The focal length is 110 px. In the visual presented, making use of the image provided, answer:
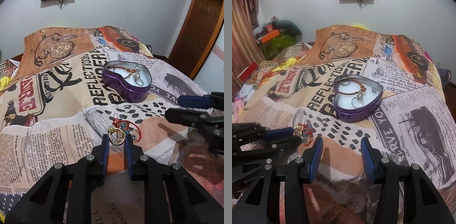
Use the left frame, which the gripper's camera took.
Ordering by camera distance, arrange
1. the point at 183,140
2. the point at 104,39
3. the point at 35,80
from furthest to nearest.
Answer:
the point at 104,39 → the point at 35,80 → the point at 183,140

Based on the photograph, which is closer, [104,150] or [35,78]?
[104,150]

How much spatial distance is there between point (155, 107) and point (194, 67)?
1925 millimetres

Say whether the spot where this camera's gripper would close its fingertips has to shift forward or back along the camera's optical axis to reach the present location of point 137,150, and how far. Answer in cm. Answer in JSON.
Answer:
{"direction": "back", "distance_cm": 4.1}

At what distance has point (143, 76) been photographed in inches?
7.83

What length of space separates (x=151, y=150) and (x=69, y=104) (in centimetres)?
13.7

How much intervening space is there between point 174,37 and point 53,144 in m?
2.40

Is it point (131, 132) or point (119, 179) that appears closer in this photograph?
point (119, 179)

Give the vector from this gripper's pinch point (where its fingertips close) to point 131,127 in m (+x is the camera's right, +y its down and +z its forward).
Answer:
(0.018, -0.013, 0.006)

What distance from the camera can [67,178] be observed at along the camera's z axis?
6.5 centimetres

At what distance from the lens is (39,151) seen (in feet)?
0.35

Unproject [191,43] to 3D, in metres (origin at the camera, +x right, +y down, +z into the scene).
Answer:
(1.380, -1.220, 1.173)

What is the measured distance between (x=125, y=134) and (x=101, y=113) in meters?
0.04

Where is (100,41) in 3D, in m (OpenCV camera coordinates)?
(-0.069, -0.385, 0.492)

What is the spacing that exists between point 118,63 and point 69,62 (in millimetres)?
170

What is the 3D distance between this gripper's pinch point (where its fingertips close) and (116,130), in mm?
12

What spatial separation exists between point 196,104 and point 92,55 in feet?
0.87

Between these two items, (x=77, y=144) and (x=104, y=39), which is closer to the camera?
(x=77, y=144)

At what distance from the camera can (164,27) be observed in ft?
4.09

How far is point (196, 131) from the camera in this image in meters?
0.12

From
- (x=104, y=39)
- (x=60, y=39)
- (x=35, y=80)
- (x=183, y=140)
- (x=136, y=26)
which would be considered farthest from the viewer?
(x=136, y=26)

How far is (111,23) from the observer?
1.06 meters

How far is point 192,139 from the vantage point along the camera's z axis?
117mm

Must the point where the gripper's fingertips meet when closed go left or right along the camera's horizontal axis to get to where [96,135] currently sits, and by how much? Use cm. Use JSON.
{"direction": "left", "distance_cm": 2.5}

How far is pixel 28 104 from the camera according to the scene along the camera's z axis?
0.514 ft

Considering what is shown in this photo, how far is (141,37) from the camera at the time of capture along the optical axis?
4.566 feet

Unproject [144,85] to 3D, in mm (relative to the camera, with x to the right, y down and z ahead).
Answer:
(59, -47, 180)
